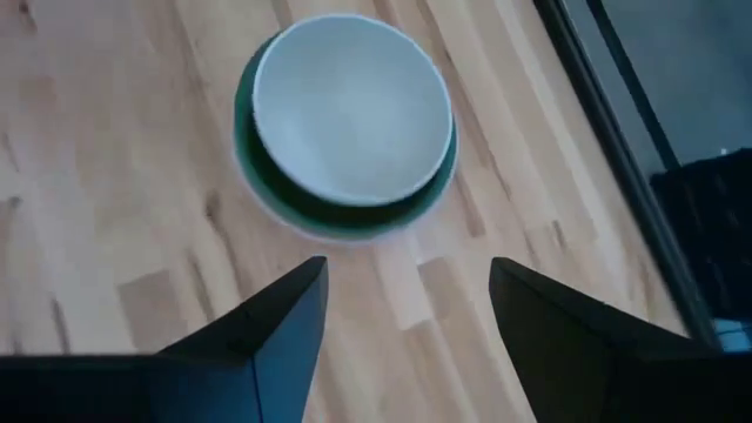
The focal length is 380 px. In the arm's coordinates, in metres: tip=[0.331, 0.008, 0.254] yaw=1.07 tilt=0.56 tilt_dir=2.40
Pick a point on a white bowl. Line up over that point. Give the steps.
White bowl: pixel (350, 106)
Going straight down, the gripper lands at: (345, 280)
Offset right in the picture ≈ -0.005 m
Offset up in the picture ≈ 0.136 m
Picture right, in the arm's axes = (cos(yaw), sin(yaw)) = (cos(1.07), sin(1.07)) = (0.480, 0.877)
Picture up, in the arm's axes = (-sin(yaw), cos(yaw)) = (-0.877, 0.480)
Move = offset right × picture right + offset up × picture up = -0.005 × (0.480, 0.877) + 0.136 × (-0.877, 0.480) = (-0.122, 0.061) m
Goal = tip + move = (0.331, 0.008) + (-0.122, 0.061) = (0.209, 0.069) m
Distance to move = √((-0.122)² + 0.061²) = 0.136 m
Already lined up (within 0.02 m)? 0.136 ≥ 0.02, so no
